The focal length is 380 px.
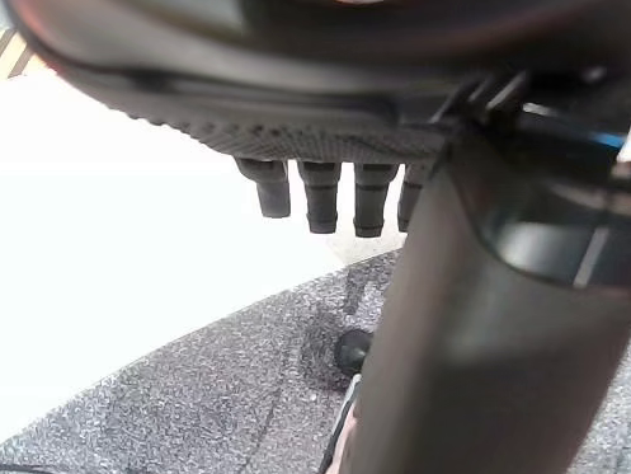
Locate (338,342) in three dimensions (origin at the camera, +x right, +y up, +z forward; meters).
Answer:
(0.030, -0.136, 0.494)

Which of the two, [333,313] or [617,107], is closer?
[617,107]

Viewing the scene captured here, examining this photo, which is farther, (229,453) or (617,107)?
(229,453)

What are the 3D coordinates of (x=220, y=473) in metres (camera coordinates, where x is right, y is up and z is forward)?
(-0.119, -0.297, 0.483)

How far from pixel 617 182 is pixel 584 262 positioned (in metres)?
0.019

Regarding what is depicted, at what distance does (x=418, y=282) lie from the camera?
0.378 ft

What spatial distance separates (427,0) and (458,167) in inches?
1.66

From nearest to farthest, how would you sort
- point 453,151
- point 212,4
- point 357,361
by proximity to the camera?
point 212,4 < point 453,151 < point 357,361

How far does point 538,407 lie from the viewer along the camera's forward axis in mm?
102

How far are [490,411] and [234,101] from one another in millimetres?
109

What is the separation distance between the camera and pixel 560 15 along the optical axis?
71 mm

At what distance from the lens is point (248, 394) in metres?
0.496

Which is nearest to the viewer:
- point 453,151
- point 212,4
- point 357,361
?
point 212,4

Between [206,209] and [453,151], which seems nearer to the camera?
[453,151]

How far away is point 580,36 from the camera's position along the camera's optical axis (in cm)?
7.3

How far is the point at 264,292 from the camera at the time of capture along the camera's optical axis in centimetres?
51.6

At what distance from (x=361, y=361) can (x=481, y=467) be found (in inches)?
14.51

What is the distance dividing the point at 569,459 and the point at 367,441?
6.6 centimetres

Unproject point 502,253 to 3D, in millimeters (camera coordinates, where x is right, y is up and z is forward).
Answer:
(45, -4, 92)

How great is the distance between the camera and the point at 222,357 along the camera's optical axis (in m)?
0.506

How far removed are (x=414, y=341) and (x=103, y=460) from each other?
1.786 feet

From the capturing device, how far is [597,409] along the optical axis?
10.4 centimetres

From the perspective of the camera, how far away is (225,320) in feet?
1.685
